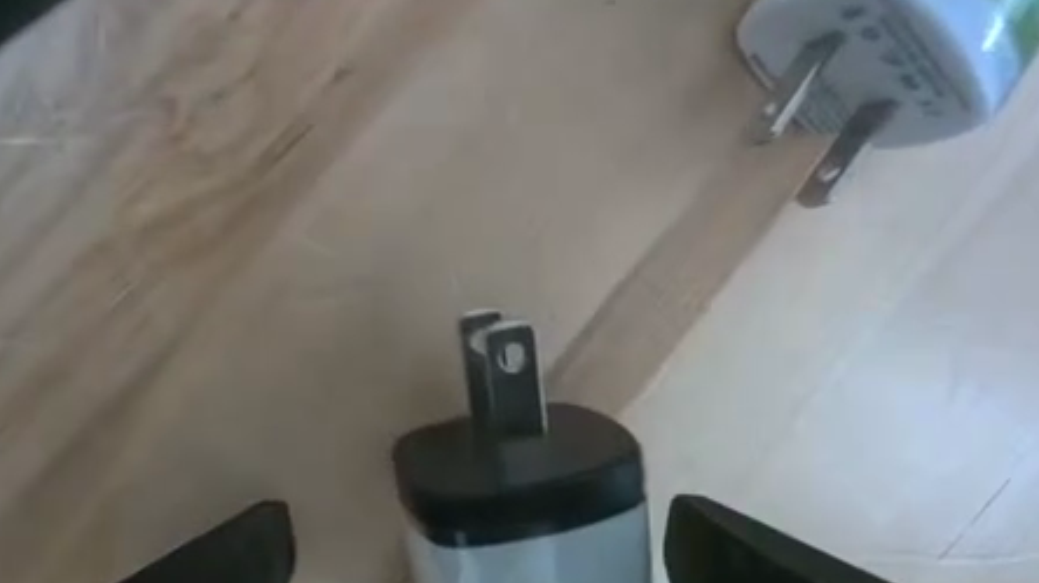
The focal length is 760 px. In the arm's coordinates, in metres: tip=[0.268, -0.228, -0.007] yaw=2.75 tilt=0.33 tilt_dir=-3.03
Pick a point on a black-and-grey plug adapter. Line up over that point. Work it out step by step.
Black-and-grey plug adapter: pixel (523, 549)
Where the gripper would land: (484, 536)
Offset right in the image ≈ -0.004 m
Offset up in the image ≈ 0.007 m
Image right, in the arm's axes = (cos(yaw), sin(yaw)) = (cos(2.75), sin(2.75)) = (-0.924, 0.382)
Image up, in the arm's axes = (-sin(yaw), cos(yaw)) = (-0.382, -0.924)
Move = offset right × image right + offset up × image up = -0.004 × (-0.924, 0.382) + 0.007 × (-0.382, -0.924) = (0.001, -0.008) m
New position = tip + move = (0.268, -0.228) + (0.001, -0.008) = (0.269, -0.236) m
Distance to move = √(0.001² + (-0.008)²) = 0.008 m
Lined up to begin with (within 0.02 m)? 0.008 < 0.02, so yes
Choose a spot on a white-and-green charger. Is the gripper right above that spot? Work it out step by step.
White-and-green charger: pixel (904, 43)
Where the gripper would land: (484, 536)
Offset right in the image ≈ 0.049 m
Offset up in the image ≈ 0.066 m
Image right, in the arm's axes = (cos(yaw), sin(yaw)) = (cos(2.75), sin(2.75)) = (-0.924, 0.382)
Image up, in the arm's axes = (-sin(yaw), cos(yaw)) = (-0.382, -0.924)
Move = offset right × image right + offset up × image up = 0.049 × (-0.924, 0.382) + 0.066 × (-0.382, -0.924) = (-0.070, -0.042) m
New position = tip + move = (0.268, -0.228) + (-0.070, -0.042) = (0.198, -0.270) m
Distance to move = √((-0.070)² + (-0.042)²) = 0.082 m
Lined up (within 0.02 m)? 0.082 ≥ 0.02, so no
